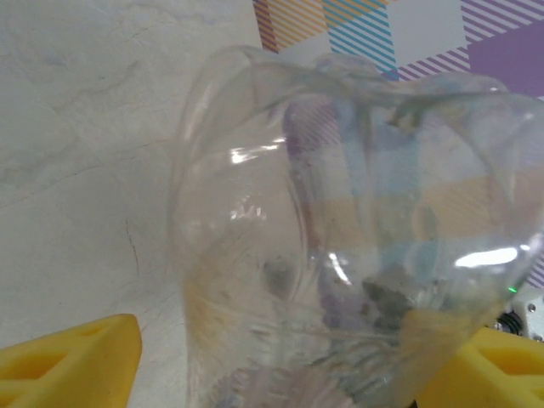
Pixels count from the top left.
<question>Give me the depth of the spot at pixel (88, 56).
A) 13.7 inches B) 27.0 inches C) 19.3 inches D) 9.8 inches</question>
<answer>D) 9.8 inches</answer>
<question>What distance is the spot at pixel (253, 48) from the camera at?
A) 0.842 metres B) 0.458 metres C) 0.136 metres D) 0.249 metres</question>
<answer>B) 0.458 metres</answer>
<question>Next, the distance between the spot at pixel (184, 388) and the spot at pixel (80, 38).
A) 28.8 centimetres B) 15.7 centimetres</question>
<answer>A) 28.8 centimetres</answer>
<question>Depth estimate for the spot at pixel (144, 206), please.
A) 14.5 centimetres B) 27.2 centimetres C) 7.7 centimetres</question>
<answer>B) 27.2 centimetres</answer>
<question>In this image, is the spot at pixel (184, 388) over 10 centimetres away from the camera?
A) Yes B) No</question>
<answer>A) Yes</answer>
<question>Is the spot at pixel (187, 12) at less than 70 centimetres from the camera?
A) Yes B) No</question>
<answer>A) Yes</answer>
